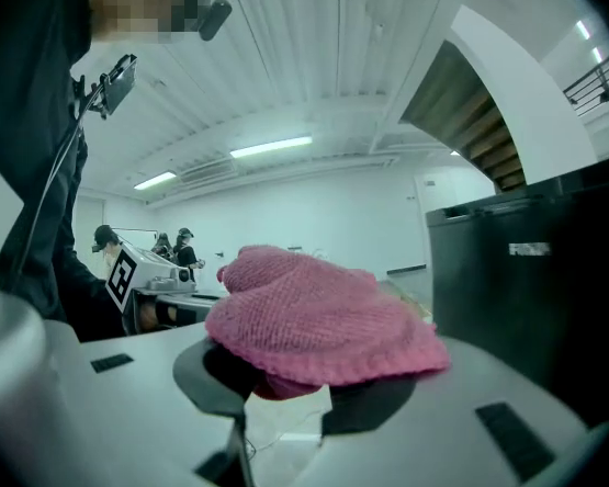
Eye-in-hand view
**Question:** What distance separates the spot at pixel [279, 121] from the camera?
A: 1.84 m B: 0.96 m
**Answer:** A: 1.84 m

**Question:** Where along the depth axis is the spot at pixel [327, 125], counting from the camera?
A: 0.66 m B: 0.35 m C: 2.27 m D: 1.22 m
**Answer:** C: 2.27 m

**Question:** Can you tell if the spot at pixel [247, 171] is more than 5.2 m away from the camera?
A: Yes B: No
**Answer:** B: No

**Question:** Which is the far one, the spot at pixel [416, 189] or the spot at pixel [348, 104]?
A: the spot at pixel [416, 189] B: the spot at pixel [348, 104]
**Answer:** A: the spot at pixel [416, 189]

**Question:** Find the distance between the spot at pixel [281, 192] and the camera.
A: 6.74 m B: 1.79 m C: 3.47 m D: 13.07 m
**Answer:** C: 3.47 m

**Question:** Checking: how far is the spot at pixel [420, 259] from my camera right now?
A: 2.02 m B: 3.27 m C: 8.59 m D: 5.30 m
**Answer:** B: 3.27 m

